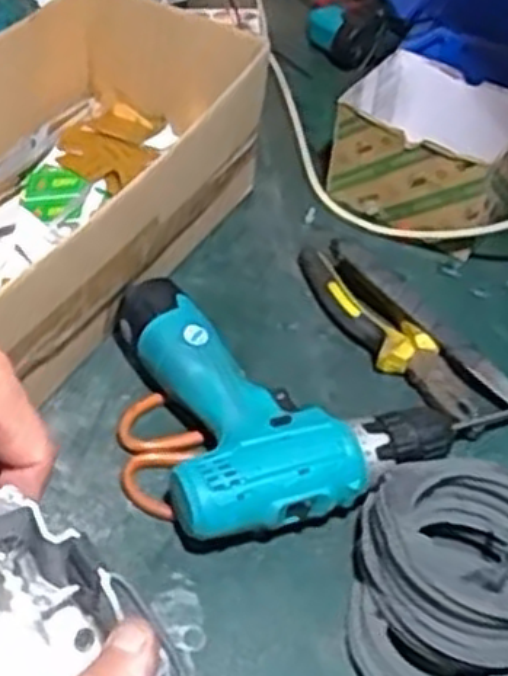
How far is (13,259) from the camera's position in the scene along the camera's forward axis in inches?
29.63

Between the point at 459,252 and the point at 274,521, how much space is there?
317mm

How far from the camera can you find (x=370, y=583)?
0.59 meters

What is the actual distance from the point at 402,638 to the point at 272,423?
0.477 feet

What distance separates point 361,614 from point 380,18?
67.1 cm

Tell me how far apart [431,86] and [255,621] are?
1.571ft

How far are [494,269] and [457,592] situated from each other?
343 mm

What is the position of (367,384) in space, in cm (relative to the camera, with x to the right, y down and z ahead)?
(8.0, 3.2, 72.2)

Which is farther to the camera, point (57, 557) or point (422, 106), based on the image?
point (422, 106)

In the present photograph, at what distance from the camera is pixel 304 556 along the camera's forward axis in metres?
0.62

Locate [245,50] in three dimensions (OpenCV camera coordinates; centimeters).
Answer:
(-0.6, -23.3, 77.0)

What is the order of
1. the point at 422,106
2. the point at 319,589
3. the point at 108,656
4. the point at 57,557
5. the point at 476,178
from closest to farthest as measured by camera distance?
1. the point at 108,656
2. the point at 57,557
3. the point at 319,589
4. the point at 476,178
5. the point at 422,106

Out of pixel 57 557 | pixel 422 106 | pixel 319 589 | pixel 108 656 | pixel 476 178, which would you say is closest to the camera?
pixel 108 656

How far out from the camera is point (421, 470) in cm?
59.6

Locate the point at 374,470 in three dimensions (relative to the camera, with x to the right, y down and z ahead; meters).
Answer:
(0.073, 0.081, 0.628)

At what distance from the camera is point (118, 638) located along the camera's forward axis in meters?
0.35

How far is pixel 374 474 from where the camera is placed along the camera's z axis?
0.63 meters

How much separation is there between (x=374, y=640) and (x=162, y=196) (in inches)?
12.31

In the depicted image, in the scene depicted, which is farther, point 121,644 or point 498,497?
point 498,497

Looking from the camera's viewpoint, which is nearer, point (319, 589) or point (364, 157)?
point (319, 589)

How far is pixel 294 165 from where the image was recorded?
878 millimetres

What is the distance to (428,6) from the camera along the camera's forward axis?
1013 millimetres

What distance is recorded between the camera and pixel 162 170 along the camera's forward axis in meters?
0.66
